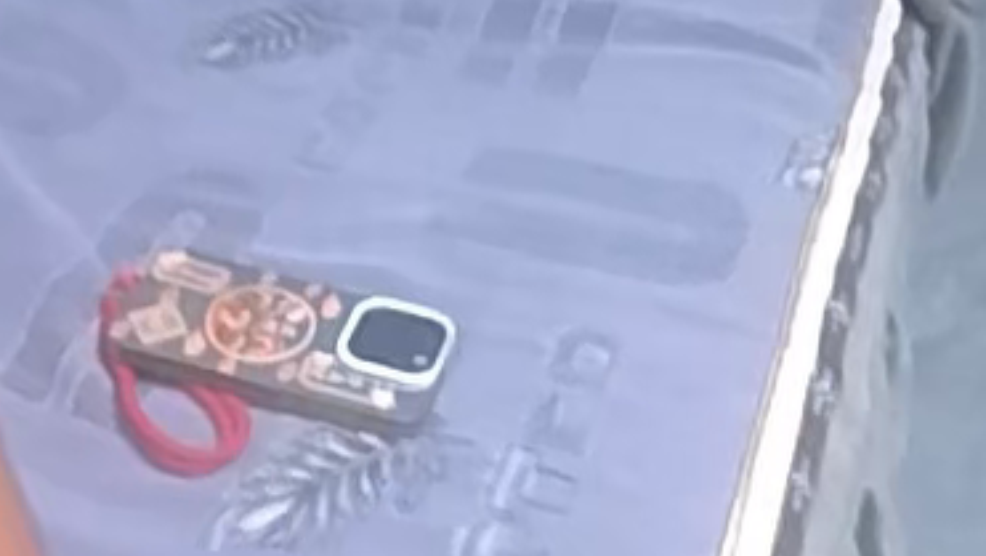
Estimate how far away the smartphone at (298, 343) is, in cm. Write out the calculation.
Edge pixels: (118, 303), (441, 380)
Physical span across the view ≈ 14.8 cm
Apparent span = √((441 − 118)² + (380 − 303)²) = 332 px
Focal length ≈ 1560 px
Depth = focal length × physical span / apparent span = 1560 × 14.8 / 332 = 69.5 cm
